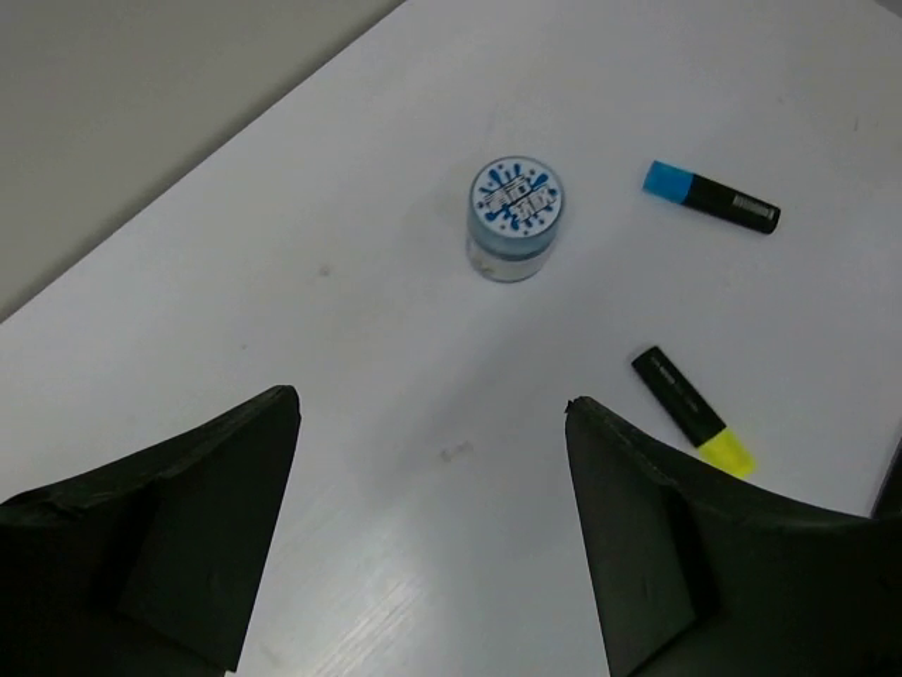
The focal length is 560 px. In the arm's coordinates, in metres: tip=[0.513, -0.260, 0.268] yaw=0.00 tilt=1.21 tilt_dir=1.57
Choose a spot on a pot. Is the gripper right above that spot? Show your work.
Pot: pixel (515, 215)
Spot straight below the gripper: (444, 482)
Gap right in the picture ≈ 0.045 m
Gap up in the picture ≈ 0.160 m
Picture right, in the arm's axes = (cos(yaw), sin(yaw)) = (cos(0.00), sin(0.00)) = (1.000, 0.000)
Picture up, in the arm's axes = (-sin(yaw), cos(yaw)) = (0.000, 1.000)
Move = gap right · picture right + gap up · picture up = 0.045 · (1.000, 0.000) + 0.160 · (0.000, 1.000) = (0.045, 0.160) m
Goal = tip + move = (0.513, -0.260) + (0.045, 0.160) = (0.558, -0.100) m
Distance to move = √(0.045² + 0.160²) = 0.166 m
Lined up (within 0.02 m)? 0.166 ≥ 0.02, so no
